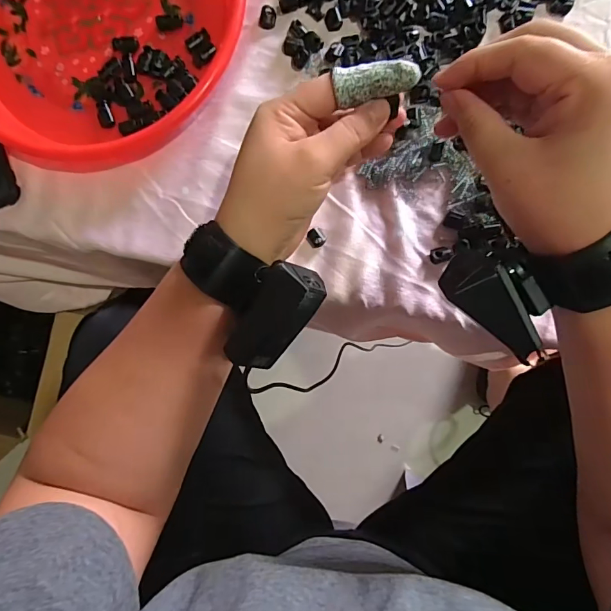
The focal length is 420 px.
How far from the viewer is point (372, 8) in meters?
0.335

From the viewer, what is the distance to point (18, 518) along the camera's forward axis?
235 millimetres

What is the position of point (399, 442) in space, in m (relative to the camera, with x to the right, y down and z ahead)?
(0.182, 0.267, 0.810)

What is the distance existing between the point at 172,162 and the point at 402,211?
194 mm

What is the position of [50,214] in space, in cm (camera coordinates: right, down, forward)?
(-21.7, -7.7, 35.5)

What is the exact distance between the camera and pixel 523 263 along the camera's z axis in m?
0.219

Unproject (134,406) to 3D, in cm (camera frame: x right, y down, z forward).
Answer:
(-10.3, 6.1, 25.0)

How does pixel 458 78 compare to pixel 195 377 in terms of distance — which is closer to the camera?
pixel 458 78

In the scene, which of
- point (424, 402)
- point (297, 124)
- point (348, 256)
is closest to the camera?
point (297, 124)

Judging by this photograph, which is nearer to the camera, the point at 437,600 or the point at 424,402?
the point at 437,600

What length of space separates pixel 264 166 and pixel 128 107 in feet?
0.606

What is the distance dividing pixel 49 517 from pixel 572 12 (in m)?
0.510

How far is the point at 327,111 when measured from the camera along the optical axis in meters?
0.247

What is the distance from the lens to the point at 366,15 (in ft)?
1.102

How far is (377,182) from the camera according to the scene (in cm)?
33.3

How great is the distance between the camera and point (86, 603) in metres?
0.203

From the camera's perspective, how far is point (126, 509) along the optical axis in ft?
0.883

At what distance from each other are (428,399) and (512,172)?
2.163ft

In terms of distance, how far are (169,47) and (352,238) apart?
0.715 ft

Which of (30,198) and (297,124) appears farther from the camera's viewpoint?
(30,198)

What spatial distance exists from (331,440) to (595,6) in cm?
70.9

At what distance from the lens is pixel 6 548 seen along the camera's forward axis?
0.216 m

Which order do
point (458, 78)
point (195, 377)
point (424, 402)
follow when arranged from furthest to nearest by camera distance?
point (424, 402) → point (195, 377) → point (458, 78)
